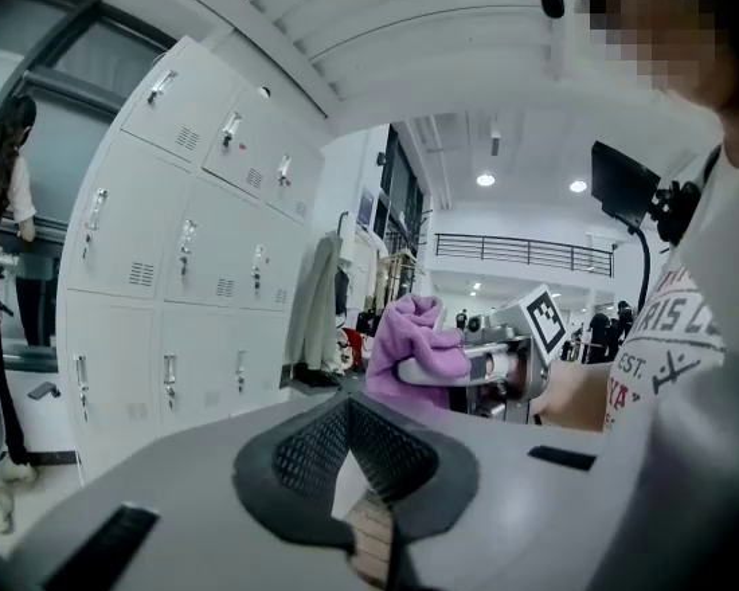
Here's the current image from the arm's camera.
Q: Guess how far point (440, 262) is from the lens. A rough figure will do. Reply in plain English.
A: The distance between the camera and point (440, 262) comes out to 6.3 meters.
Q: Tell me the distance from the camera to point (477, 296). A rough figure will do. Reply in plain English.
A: Measured from the camera, point (477, 296) is 6.8 meters away.
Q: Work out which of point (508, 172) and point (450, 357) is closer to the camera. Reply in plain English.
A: Point (508, 172) and point (450, 357) differ in depth, and the closer of them is point (450, 357).
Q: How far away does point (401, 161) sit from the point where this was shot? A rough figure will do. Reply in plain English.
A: Along the camera's viewing axis, point (401, 161) is 4.1 meters out.
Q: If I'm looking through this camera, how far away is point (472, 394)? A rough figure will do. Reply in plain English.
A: From the lens, point (472, 394) is about 0.2 meters away.
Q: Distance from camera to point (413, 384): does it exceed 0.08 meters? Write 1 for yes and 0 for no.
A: 1
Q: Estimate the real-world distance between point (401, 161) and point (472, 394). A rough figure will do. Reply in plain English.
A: Measured in 3D, the distance from point (401, 161) to point (472, 394) is 5.0 meters.
